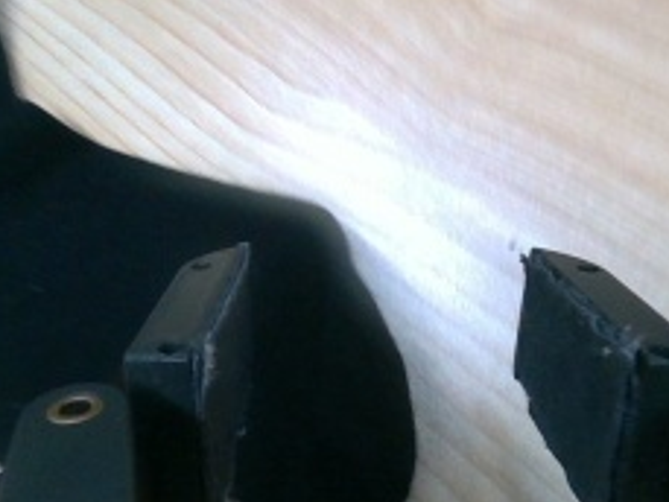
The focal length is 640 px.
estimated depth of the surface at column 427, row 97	0.171 meters
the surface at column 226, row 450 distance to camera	0.078 meters
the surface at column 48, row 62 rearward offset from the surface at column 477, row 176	0.040 meters
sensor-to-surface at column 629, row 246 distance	0.144 meters
